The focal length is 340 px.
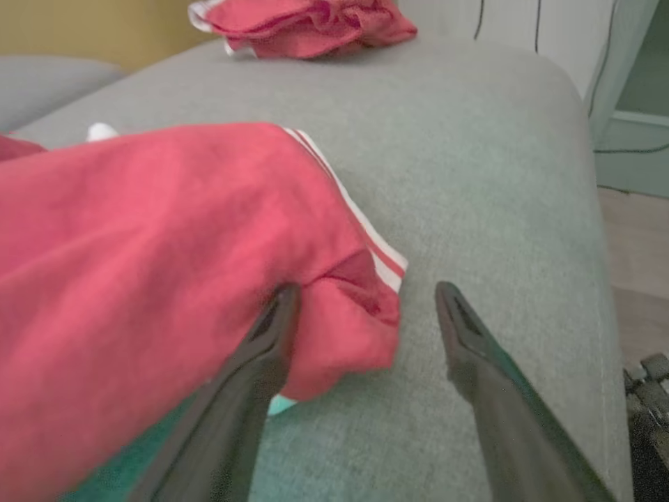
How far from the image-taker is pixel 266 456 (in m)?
0.10

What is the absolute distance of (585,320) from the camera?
0.13 metres

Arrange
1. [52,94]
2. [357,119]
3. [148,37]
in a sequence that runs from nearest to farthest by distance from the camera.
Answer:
[357,119], [52,94], [148,37]

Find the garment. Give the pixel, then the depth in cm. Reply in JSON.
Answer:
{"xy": [94, 245], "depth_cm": 9.6}

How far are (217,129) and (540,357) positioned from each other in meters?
0.15

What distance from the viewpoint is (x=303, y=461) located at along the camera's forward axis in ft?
0.31

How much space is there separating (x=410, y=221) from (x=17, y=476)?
0.15 metres

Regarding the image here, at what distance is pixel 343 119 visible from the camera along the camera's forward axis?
23.4 cm

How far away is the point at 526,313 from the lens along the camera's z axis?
0.13 meters

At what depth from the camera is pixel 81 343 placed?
3.23 inches

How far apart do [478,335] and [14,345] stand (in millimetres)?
106

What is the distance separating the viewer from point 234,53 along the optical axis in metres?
0.37

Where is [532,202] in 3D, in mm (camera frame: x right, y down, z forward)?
(105, -26, 172)

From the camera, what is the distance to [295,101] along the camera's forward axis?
10.14 inches

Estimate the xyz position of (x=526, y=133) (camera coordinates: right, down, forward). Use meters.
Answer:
(0.129, -0.080, 0.220)

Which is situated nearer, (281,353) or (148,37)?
(281,353)

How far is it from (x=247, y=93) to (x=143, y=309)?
23.2cm

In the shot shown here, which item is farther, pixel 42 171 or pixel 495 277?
pixel 495 277
